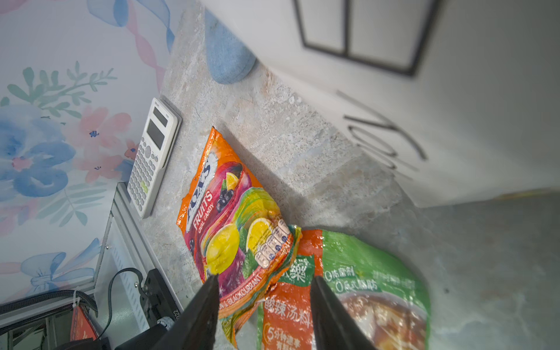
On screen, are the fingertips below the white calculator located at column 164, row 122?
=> Yes.
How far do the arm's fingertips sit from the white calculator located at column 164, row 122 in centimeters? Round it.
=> 27cm.
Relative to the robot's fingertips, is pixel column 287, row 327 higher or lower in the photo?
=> Lower.
